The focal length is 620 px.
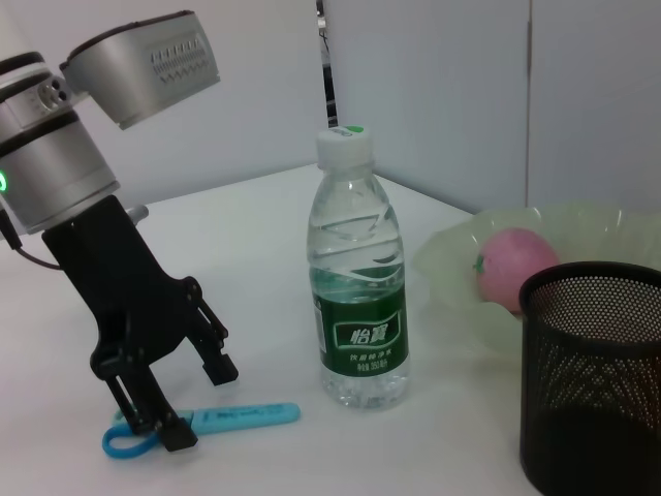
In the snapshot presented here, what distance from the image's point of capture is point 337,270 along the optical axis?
365 mm

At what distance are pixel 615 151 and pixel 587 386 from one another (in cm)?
28.9

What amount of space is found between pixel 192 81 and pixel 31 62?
79mm

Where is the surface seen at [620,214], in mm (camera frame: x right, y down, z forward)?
(230, -28, 515)

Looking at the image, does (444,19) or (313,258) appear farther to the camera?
(444,19)

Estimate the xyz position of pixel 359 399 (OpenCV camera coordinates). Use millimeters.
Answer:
(14, 97, 406)

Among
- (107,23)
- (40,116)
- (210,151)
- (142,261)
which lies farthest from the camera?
(210,151)

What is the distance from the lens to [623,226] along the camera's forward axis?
510 millimetres

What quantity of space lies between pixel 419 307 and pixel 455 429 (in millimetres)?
154

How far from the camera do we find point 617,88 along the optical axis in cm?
49.2

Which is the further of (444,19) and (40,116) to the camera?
(444,19)

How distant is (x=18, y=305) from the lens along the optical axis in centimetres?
60.1

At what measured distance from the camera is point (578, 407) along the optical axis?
11.53 inches

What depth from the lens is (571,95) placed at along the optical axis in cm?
53.3

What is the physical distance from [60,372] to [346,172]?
290mm

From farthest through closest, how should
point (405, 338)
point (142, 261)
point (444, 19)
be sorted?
point (444, 19)
point (405, 338)
point (142, 261)

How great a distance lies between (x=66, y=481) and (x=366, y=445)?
17.9 cm

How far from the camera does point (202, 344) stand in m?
0.42

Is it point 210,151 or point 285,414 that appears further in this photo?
point 210,151

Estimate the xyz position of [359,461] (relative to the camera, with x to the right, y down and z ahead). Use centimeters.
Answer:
(1.3, 12.3, 36.5)

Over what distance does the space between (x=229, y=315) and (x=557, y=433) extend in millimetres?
310

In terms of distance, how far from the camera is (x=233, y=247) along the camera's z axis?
0.68m

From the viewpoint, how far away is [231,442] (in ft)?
1.28
